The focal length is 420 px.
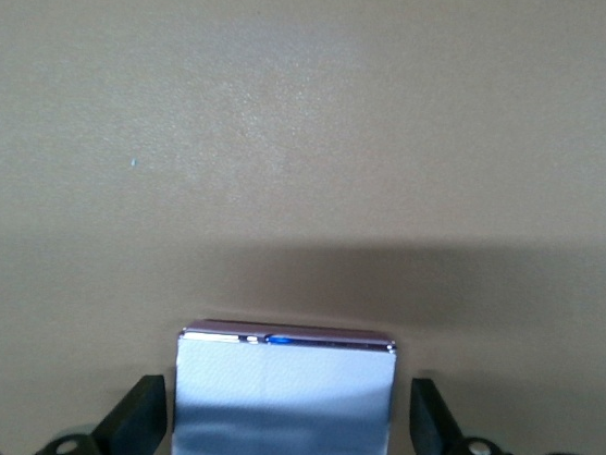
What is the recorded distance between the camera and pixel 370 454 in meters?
0.139

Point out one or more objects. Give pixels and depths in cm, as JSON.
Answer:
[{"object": "phone", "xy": [285, 419], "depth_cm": 13.9}]

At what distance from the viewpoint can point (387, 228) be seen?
5.95 inches

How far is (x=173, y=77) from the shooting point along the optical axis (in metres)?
0.153

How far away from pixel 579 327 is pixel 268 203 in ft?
0.404

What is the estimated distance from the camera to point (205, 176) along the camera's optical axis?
0.504ft

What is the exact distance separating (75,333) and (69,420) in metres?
0.034

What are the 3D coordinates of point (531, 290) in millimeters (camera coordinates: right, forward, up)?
(84, 150, -23)

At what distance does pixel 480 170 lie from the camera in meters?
0.149

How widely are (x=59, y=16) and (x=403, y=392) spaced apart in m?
0.183

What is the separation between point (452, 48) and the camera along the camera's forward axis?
147mm

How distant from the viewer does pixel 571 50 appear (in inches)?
5.72

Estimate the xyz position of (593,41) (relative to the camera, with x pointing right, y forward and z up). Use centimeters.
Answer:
(10.3, 14.5, 6.6)

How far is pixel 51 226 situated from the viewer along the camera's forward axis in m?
0.157

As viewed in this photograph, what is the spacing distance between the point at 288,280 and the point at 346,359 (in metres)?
0.035
